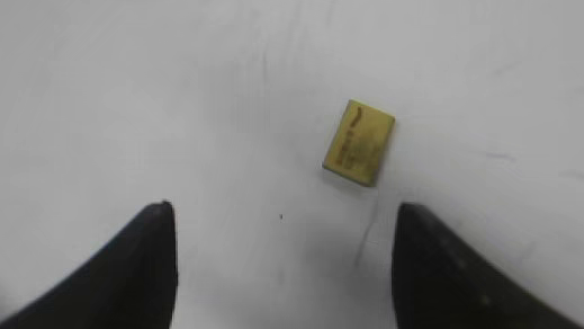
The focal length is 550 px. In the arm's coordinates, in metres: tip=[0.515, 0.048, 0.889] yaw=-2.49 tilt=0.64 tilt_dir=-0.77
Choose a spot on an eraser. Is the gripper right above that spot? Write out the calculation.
Eraser: pixel (359, 142)
Where the gripper would land: (307, 241)
Offset right in the picture: about 0.023 m
Offset up in the picture: about 0.039 m
Picture right, in the arm's axes = (cos(yaw), sin(yaw)) = (cos(-2.49), sin(-2.49)) = (-0.795, -0.606)
Picture up, in the arm's axes = (-sin(yaw), cos(yaw)) = (0.606, -0.795)
Move = offset right * picture right + offset up * picture up = 0.023 * (-0.795, -0.606) + 0.039 * (0.606, -0.795) = (0.005, -0.045) m
Target = tip + move = (0.515, 0.048) + (0.005, -0.045) = (0.520, 0.003) m
Distance to move = sqrt(0.005^2 + (-0.045)^2) = 0.045 m
Lined up (within 0.02 m)? 0.045 >= 0.02, so no
